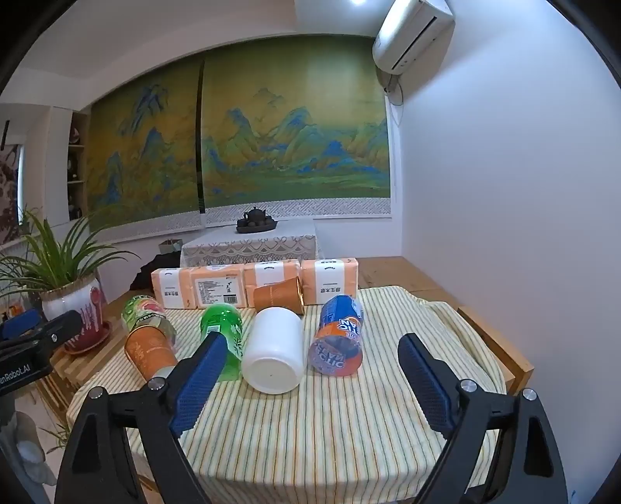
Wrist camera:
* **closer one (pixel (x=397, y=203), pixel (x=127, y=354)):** pixel (x=127, y=354)
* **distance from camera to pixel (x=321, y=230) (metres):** 1.8
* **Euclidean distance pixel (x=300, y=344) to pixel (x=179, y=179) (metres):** 1.9
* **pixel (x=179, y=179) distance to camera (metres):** 1.6
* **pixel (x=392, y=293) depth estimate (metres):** 0.5
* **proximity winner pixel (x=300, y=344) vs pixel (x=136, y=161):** pixel (x=300, y=344)
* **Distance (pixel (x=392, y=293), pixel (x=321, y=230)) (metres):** 1.4
